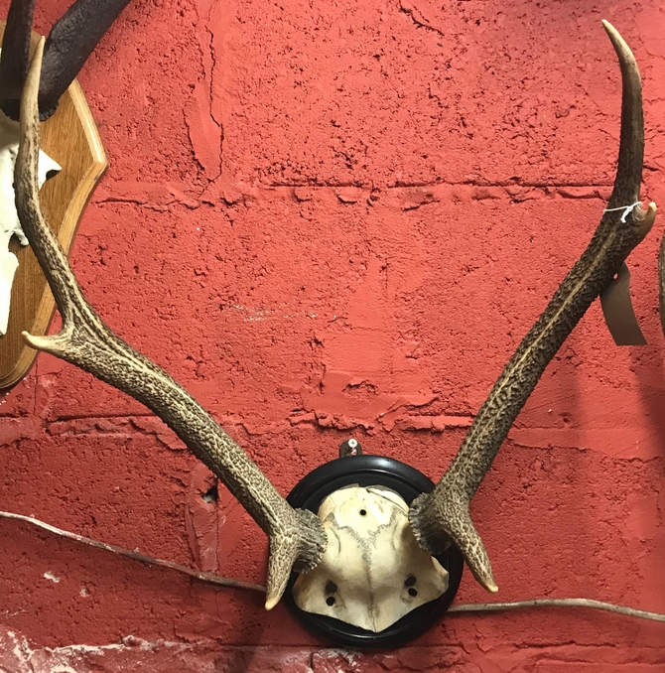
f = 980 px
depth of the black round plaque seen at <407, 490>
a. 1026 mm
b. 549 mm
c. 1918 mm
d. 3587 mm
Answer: a. 1026 mm
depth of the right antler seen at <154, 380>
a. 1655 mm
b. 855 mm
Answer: b. 855 mm
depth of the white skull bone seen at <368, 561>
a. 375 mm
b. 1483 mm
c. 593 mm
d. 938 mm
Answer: d. 938 mm
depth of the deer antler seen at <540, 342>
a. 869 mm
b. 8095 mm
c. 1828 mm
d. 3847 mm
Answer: a. 869 mm
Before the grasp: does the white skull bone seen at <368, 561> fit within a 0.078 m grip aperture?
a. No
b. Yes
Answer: a. No
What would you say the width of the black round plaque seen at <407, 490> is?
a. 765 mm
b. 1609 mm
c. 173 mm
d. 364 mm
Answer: c. 173 mm
